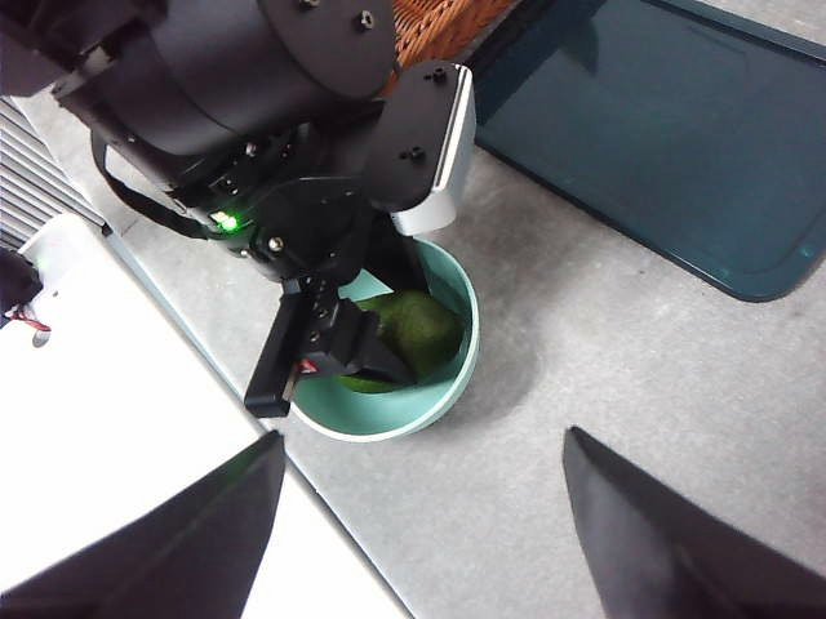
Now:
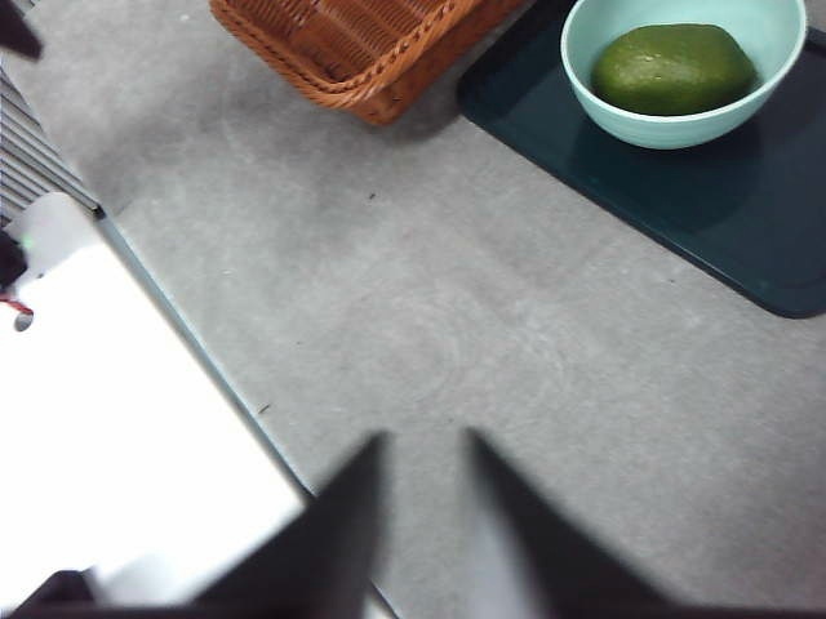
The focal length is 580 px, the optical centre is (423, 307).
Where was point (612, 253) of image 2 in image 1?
[586, 249]
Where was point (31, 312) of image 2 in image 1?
[48, 329]
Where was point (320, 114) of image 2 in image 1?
hidden
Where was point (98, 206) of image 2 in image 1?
[105, 223]
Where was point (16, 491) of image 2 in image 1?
[41, 496]
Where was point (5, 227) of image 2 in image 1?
[20, 249]
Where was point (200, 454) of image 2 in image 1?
[211, 453]
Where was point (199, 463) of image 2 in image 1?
[210, 462]
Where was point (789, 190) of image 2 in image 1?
[748, 182]
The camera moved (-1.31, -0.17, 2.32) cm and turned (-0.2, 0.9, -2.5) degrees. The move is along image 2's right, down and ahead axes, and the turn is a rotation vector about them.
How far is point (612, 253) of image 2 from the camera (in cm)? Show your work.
Match in image 1: (586, 249)
Lens distortion: small
With the camera's turn undone = (586, 249) rotated by (0.2, -0.9, 2.5) degrees = (579, 254)
Disparity in x = 579 - 612 = -33 px
Pixels from centre = 579 - 423 = 156 px
Depth = (focal length * move right - pixels from centre * move ahead) / disparity = (580 * (-1.31) - 156 * 2.32) / (-33) = (-759.8 - 361.92) / (-33) = -1121.72 / (-33) = 34.0 cm
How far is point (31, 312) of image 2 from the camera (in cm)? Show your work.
Match in image 1: (48, 329)
Lens distortion: small
With the camera's turn undone = (48, 329) rotated by (0.2, -0.9, 2.5) degrees = (34, 310)
Disparity in x = 34 - 31 = 3 px, too small to triangulate
Estimated depth ≈ 43.7 cm
